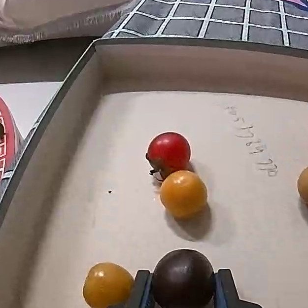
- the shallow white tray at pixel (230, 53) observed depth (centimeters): 19
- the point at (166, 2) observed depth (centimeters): 32
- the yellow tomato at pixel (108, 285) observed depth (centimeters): 11
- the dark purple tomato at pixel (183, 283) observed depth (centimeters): 10
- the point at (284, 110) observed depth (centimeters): 18
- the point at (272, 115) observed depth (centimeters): 18
